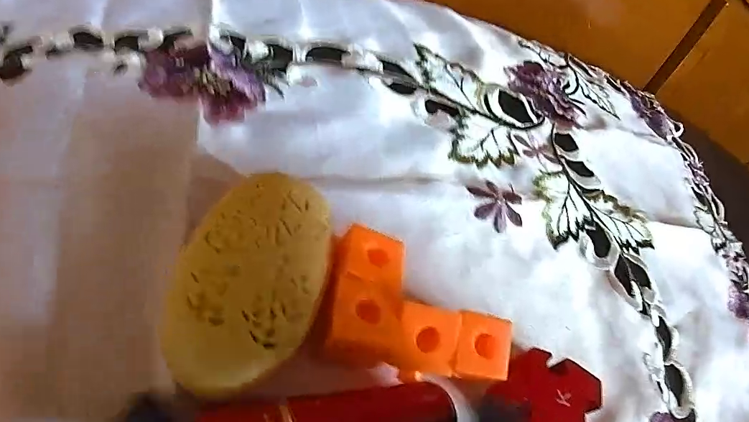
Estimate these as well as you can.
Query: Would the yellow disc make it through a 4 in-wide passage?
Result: yes
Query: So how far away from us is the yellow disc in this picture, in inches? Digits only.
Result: 4.6
